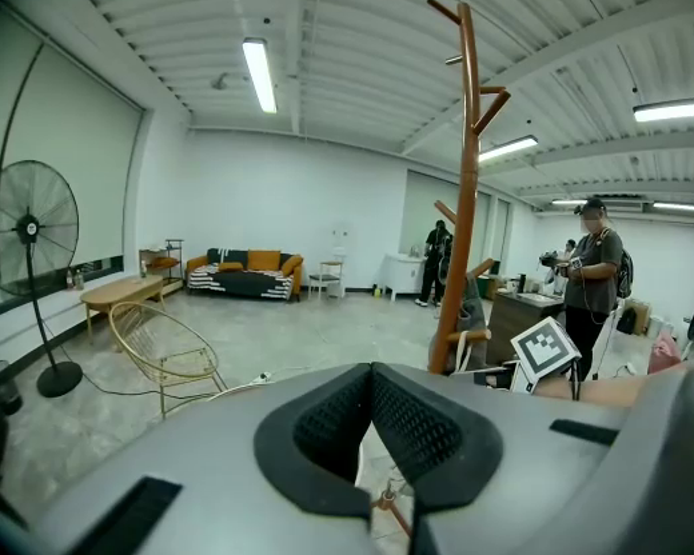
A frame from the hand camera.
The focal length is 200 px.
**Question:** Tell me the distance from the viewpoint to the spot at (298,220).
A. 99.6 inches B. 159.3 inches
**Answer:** B

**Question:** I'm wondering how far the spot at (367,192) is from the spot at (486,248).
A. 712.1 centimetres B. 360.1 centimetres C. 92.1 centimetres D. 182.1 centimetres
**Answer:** B

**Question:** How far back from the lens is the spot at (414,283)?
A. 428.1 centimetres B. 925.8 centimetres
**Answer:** A

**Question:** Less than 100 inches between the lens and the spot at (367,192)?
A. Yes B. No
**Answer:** B

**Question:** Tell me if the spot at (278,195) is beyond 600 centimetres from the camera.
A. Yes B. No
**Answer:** B

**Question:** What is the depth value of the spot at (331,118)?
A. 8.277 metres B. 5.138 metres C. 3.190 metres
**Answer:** C

